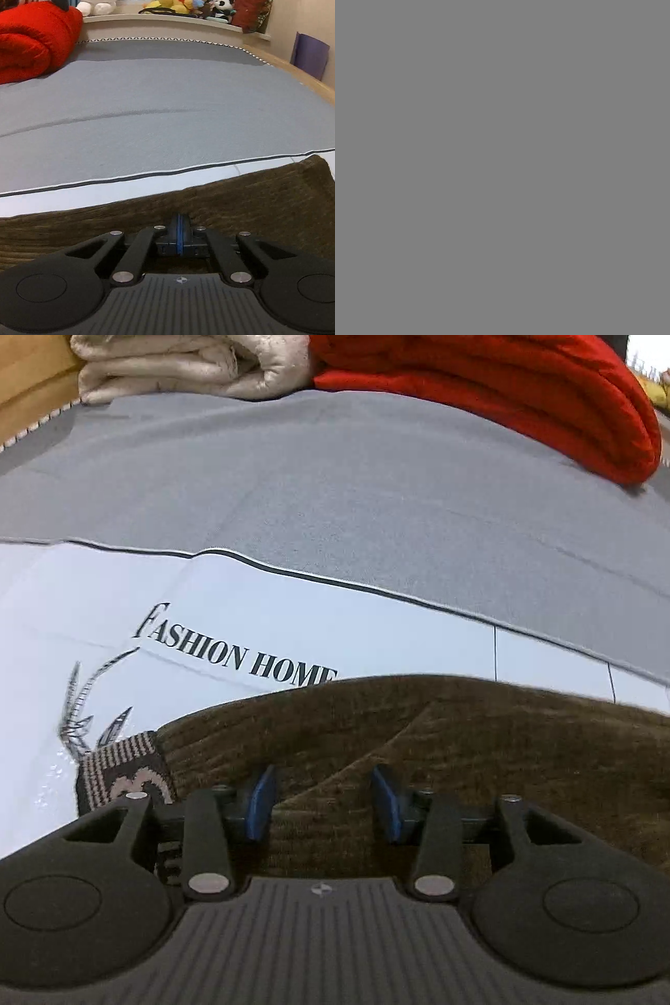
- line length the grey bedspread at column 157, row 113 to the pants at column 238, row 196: 19cm
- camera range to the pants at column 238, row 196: 17cm
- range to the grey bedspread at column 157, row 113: 30cm
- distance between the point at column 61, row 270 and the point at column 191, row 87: 40cm
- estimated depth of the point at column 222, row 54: 71cm
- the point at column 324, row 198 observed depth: 17cm
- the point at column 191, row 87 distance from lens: 39cm
